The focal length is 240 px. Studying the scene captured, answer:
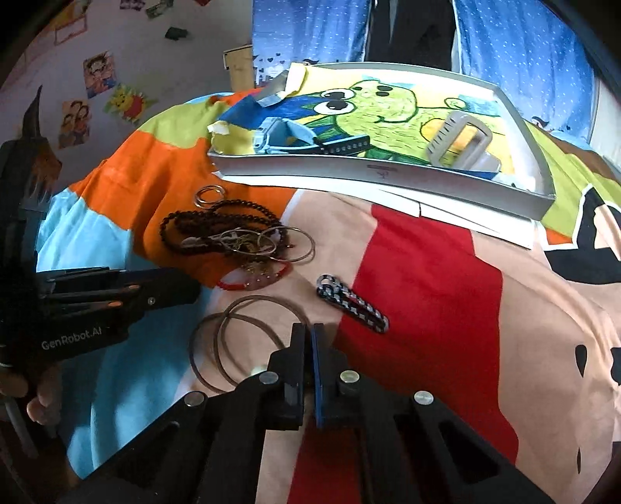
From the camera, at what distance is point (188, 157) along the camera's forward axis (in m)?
0.286

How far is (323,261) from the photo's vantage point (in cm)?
18.2

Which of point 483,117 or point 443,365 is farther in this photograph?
point 483,117

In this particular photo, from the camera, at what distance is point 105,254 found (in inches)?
6.48

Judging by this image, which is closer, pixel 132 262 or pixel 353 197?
pixel 132 262

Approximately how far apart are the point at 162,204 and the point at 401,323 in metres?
0.244

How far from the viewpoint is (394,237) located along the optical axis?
0.180 m

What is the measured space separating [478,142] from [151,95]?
2.227 metres

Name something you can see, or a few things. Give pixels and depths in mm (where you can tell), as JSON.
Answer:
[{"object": "red bracelet", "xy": [256, 281]}, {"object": "white tray", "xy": [388, 175], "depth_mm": 175}, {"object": "checked hair clip", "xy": [351, 302], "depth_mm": 155}, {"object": "brown hair tie", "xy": [233, 341]}]

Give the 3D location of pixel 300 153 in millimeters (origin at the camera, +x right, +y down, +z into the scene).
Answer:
(-6, -105, 197)

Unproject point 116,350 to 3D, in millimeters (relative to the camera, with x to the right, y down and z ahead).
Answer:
(-126, 54, 114)

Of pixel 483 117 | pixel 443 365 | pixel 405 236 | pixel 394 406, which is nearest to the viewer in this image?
pixel 394 406

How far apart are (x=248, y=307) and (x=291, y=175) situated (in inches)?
5.31

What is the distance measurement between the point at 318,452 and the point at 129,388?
119 millimetres

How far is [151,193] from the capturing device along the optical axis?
0.227m

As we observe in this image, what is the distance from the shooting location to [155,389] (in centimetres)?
10.9

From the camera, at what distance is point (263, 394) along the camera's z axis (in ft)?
0.229

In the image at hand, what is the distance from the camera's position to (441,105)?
0.221 m
